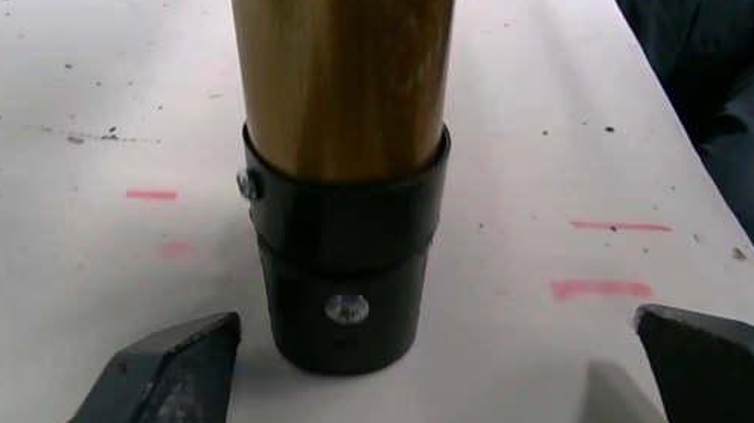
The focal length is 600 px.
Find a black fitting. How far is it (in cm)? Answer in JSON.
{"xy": [343, 247], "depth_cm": 8.2}
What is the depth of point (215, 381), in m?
0.086
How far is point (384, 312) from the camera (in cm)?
9.5
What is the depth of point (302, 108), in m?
0.070
